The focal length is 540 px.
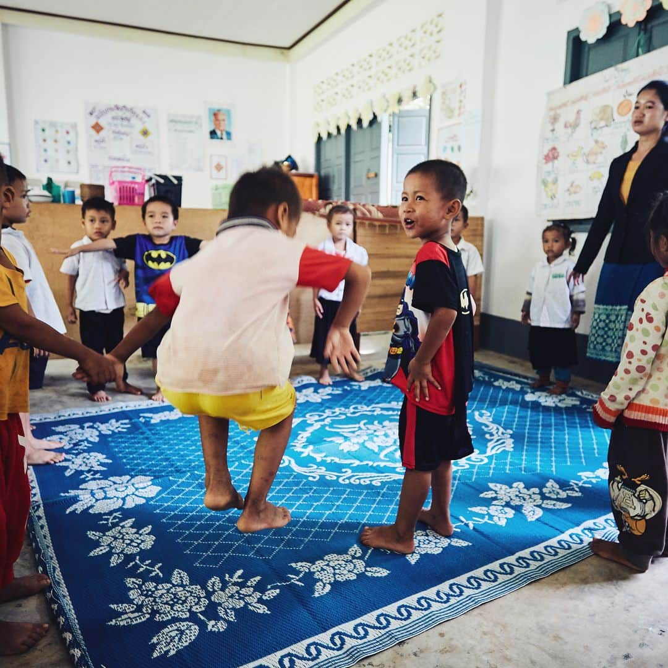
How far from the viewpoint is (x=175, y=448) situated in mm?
2342

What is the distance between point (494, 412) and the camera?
2.93 metres

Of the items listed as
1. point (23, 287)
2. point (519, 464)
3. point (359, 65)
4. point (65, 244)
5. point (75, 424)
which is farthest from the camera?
point (359, 65)

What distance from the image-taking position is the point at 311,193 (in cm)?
744

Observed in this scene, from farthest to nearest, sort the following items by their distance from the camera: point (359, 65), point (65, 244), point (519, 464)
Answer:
1. point (359, 65)
2. point (65, 244)
3. point (519, 464)

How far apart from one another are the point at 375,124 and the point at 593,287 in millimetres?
3576

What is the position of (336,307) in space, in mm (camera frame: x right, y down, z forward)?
(18, -176, 3547)

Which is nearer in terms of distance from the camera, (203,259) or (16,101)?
(203,259)

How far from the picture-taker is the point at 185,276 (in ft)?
3.81

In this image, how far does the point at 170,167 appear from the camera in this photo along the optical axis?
7488 mm

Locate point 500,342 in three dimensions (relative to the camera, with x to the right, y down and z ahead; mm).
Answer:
(1409, 76, 4582)

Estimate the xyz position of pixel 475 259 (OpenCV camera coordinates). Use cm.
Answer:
(104, -54, 396)

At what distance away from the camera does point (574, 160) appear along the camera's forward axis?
386cm

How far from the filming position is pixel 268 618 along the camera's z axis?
1.26 m

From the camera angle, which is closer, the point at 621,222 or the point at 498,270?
the point at 621,222

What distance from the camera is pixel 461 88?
15.6ft

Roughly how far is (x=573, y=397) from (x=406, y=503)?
2093mm

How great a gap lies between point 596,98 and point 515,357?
195 cm

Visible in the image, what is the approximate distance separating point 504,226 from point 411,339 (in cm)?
339

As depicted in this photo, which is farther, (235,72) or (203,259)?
(235,72)

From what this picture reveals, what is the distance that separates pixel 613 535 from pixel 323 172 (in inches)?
259

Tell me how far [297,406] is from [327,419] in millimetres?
307

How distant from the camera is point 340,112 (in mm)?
6828
